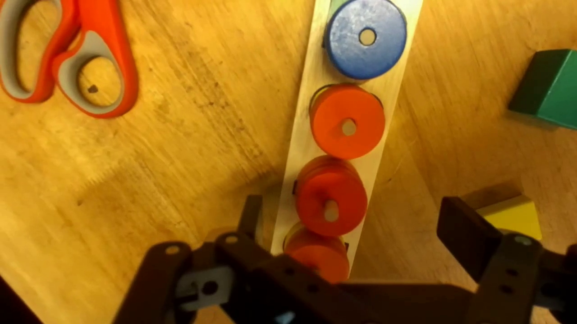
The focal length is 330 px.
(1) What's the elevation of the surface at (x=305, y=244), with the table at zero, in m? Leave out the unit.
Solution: 0.04
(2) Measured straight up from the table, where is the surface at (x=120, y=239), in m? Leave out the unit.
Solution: 0.00
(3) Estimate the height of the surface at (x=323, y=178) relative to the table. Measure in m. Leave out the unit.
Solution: 0.04
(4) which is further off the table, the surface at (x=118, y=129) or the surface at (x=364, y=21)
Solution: surface at (x=364, y=21)
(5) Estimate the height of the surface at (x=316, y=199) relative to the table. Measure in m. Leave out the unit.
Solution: 0.04
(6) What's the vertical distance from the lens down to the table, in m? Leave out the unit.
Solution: 0.20
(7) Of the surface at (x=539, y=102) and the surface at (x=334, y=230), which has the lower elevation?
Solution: surface at (x=539, y=102)
